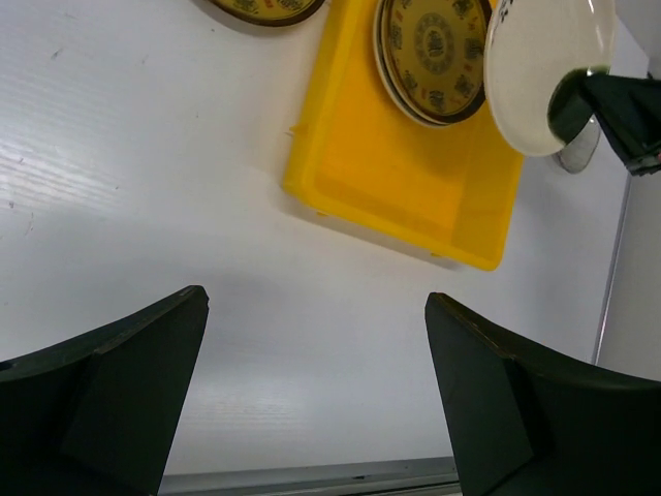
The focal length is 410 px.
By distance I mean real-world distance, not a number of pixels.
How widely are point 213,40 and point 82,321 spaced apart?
0.220 metres

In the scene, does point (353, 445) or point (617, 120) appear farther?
point (353, 445)

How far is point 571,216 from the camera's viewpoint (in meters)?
0.612

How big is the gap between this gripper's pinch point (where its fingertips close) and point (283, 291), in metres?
0.203

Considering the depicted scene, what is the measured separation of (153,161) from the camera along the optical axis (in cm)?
28.3

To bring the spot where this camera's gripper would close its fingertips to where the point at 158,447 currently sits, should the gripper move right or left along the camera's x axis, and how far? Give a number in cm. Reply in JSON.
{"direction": "left", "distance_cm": 4.2}

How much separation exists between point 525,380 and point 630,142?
36.2 cm

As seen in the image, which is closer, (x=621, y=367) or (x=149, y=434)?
(x=149, y=434)

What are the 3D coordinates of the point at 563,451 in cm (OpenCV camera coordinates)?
(3.6, 3.1, 6.2)

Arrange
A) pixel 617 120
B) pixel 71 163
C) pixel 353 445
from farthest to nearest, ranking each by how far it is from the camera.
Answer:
1. pixel 353 445
2. pixel 617 120
3. pixel 71 163

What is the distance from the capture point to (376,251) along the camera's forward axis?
40.3 centimetres

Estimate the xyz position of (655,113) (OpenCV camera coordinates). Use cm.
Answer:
(26.6, -11.4, 32.9)

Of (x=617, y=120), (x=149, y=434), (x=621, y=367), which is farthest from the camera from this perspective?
(x=621, y=367)

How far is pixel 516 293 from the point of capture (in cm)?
54.6

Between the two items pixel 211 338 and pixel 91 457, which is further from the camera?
pixel 211 338

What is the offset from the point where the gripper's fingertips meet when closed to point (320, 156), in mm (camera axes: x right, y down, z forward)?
(-1, -85, 143)

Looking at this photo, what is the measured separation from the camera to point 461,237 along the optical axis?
454mm

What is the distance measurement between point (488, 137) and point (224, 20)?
30.4cm

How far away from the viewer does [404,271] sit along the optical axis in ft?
1.397

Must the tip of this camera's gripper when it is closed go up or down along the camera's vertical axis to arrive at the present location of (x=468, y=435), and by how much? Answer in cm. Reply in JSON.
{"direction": "down", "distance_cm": 3.0}

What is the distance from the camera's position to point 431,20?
38.1 cm

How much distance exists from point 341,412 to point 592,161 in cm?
55.5

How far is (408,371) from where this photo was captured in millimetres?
441

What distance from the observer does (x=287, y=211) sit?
345 millimetres

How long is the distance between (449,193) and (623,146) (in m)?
0.162

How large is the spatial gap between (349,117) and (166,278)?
21.1cm

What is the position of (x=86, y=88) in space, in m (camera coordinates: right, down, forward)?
(-0.157, -0.105, 0.257)
